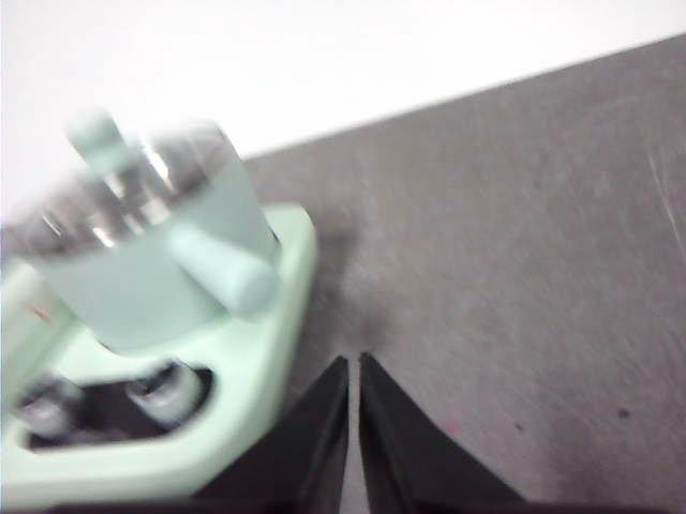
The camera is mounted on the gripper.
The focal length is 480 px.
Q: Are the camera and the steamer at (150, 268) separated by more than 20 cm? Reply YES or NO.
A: YES
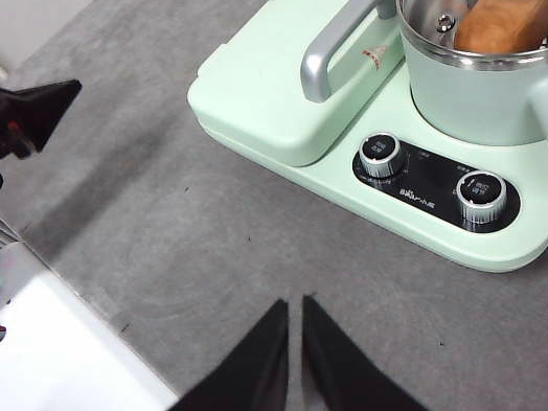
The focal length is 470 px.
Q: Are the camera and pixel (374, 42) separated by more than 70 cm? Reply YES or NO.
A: NO
